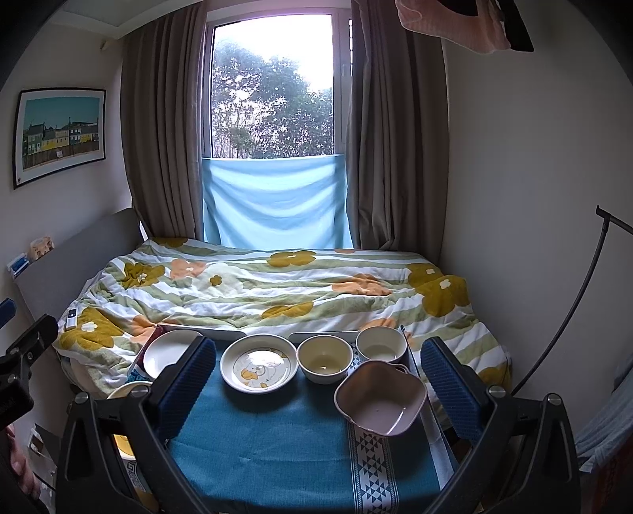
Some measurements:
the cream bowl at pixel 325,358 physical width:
11.3 centimetres
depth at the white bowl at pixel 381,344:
54.4 centimetres
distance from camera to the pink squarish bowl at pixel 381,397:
42.7 centimetres
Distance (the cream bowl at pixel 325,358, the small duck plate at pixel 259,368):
14.4 centimetres
